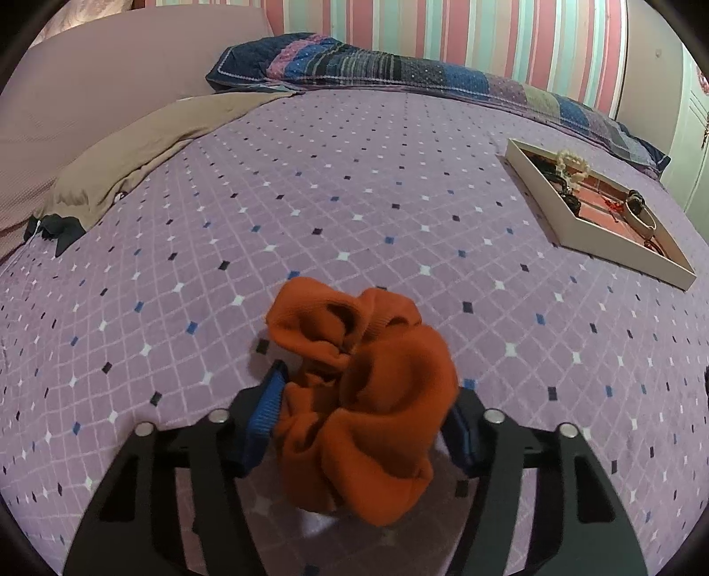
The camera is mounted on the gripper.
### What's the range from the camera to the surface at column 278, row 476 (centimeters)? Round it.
Roughly 9 cm

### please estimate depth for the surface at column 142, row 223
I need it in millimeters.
Roughly 224 mm

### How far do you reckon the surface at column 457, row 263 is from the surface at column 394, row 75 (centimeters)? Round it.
Roughly 94 cm

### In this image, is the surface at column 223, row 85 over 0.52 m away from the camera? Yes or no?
Yes

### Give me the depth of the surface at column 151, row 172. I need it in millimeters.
Roughly 340 mm

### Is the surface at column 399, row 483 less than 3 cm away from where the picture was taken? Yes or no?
No

